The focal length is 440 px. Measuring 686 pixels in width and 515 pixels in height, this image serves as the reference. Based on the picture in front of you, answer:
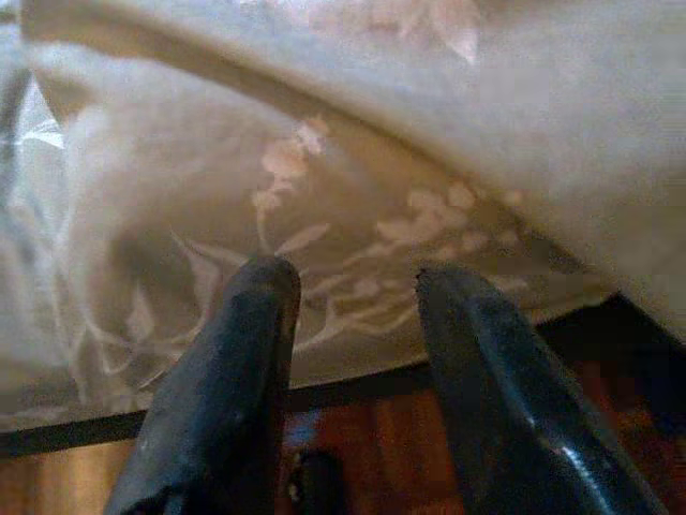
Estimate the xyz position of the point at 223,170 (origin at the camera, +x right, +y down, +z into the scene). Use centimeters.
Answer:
(-4.1, -3.0, 15.1)

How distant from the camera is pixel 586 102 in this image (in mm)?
130

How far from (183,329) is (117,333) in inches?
1.08

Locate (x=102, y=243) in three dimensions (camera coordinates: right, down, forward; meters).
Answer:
(-0.089, -0.004, 0.159)

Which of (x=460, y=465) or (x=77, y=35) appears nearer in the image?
(x=460, y=465)

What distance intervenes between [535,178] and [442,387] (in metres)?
0.084

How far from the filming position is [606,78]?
0.132m

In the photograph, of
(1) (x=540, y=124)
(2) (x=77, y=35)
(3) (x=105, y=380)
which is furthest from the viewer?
(3) (x=105, y=380)

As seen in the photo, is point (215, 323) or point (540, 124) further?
point (540, 124)

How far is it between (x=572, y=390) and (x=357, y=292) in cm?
12.6

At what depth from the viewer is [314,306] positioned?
18.6cm

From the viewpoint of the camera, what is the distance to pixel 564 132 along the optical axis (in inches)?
5.13

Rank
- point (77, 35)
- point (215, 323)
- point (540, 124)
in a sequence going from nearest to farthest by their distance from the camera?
point (215, 323), point (540, 124), point (77, 35)

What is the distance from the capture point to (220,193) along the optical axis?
5.99 inches

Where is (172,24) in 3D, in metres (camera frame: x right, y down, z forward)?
(-0.061, -0.084, 0.154)

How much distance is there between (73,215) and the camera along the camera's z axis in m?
0.161

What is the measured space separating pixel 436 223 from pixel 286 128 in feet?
0.212

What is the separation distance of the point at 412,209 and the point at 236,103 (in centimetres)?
7.3

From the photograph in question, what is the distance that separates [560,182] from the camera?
0.443 ft

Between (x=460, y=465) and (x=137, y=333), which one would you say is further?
(x=137, y=333)

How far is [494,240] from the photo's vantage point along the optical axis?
0.167 m

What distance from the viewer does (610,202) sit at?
137mm

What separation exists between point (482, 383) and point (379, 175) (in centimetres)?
9.9
